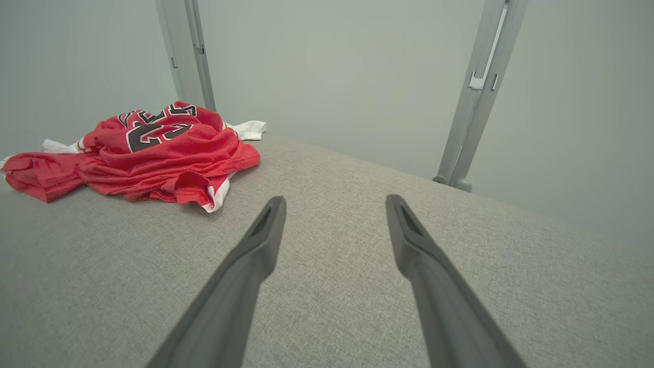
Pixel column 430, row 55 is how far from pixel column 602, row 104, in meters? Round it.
0.33 m
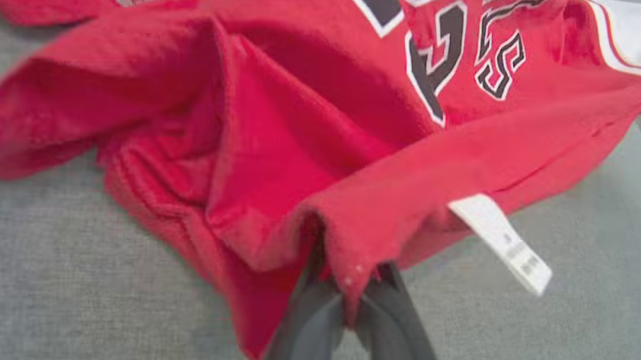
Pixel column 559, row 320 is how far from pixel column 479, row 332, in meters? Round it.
0.08 m
